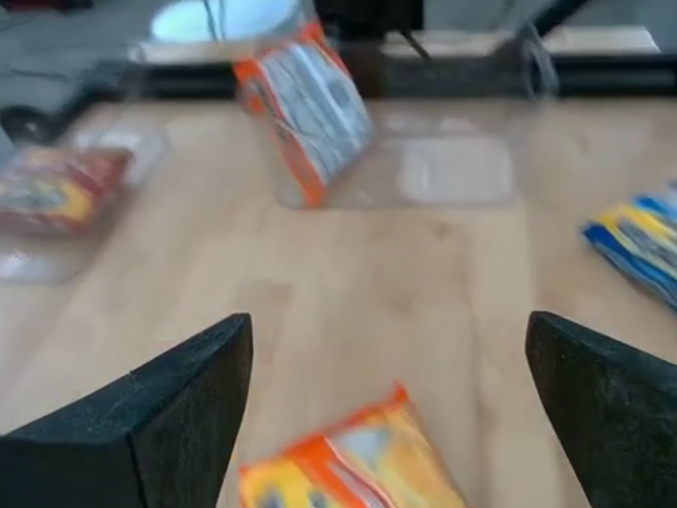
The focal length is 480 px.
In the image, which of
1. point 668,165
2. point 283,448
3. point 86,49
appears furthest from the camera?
point 86,49

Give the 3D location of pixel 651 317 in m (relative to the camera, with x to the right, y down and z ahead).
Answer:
(0.221, 0.045, 0.332)

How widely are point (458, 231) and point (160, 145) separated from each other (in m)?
0.35

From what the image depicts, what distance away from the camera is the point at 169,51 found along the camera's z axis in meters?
0.72

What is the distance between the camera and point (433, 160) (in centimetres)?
47.7

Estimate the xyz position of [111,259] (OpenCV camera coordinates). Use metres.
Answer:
(-0.204, 0.005, 0.434)

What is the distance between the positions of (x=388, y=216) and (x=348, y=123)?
0.334ft

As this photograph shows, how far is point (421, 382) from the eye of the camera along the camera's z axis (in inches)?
12.54

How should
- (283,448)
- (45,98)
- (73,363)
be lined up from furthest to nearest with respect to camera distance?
1. (45,98)
2. (73,363)
3. (283,448)

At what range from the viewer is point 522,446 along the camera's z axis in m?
0.28

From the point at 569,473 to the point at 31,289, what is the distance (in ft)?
1.43

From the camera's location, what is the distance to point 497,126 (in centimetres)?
50.7

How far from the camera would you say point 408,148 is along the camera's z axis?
19.46 inches

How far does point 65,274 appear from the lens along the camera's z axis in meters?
0.42

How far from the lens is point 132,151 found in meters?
0.55

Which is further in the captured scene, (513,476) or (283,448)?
(283,448)

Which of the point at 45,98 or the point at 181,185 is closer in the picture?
the point at 181,185

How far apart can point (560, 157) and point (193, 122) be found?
41.6cm

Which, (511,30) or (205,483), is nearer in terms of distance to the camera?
(205,483)

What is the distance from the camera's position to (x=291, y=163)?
43.3 cm

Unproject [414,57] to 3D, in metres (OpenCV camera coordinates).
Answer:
(0.086, -0.225, 0.546)

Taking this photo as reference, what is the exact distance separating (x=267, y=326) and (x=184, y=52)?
52.4 centimetres

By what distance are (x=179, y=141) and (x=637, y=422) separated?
560 millimetres
